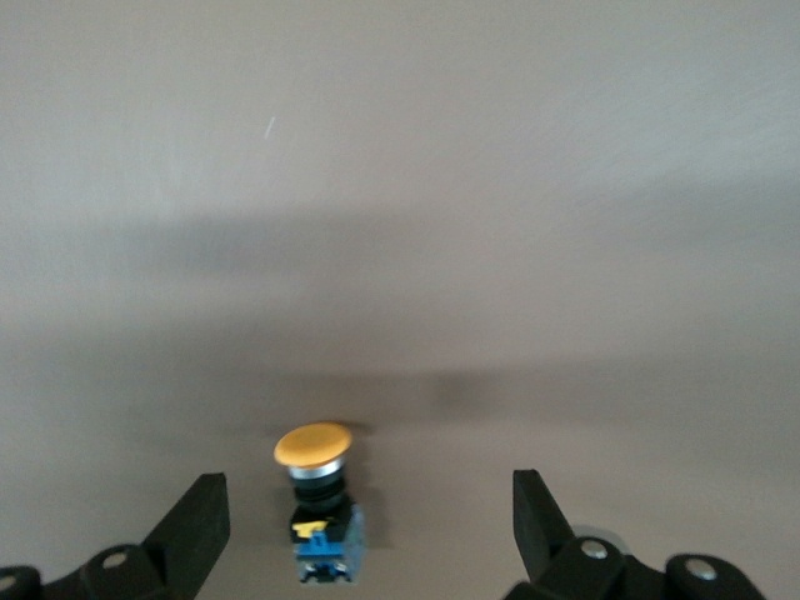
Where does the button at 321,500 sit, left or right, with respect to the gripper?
Left.
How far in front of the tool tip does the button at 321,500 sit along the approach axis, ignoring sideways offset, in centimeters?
8.4 cm.
